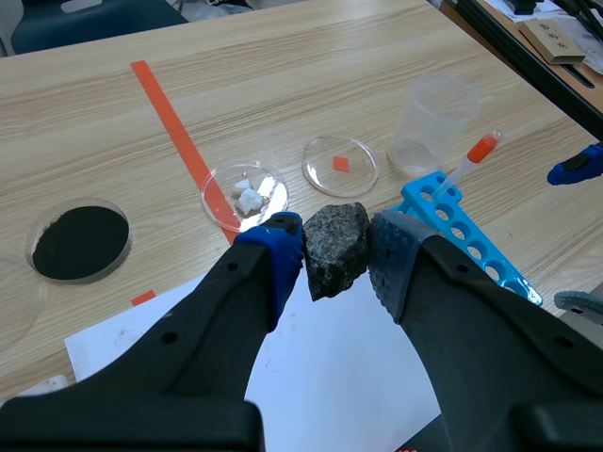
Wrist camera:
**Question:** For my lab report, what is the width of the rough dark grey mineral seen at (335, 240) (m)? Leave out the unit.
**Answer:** 0.026

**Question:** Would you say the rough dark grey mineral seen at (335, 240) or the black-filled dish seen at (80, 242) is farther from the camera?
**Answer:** black-filled dish

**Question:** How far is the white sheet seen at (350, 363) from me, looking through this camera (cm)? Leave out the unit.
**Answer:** 32.3

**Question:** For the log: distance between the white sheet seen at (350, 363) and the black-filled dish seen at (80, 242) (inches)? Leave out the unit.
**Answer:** 10.7

